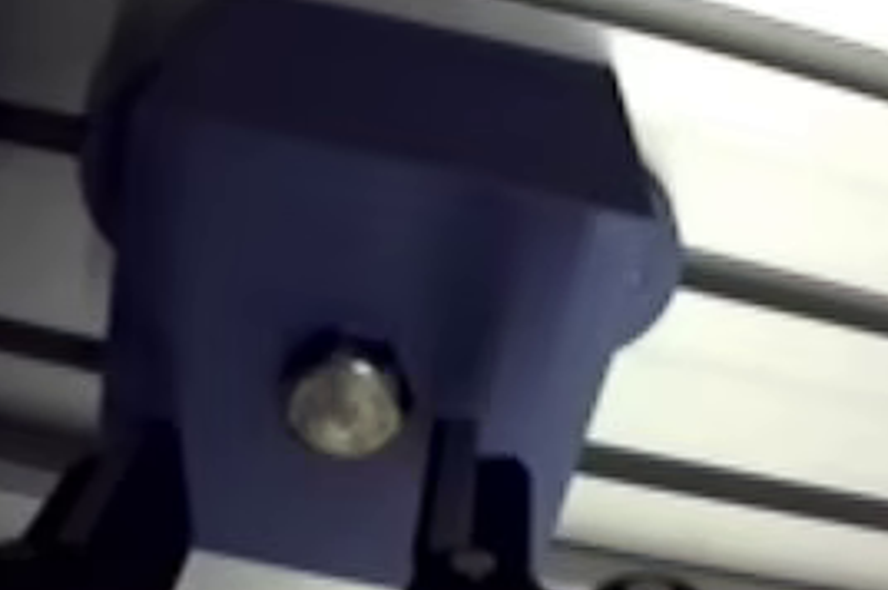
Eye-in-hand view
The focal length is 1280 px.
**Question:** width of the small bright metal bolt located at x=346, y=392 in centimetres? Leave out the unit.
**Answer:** 1.6

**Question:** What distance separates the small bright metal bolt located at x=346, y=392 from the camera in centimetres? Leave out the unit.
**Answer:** 18.2

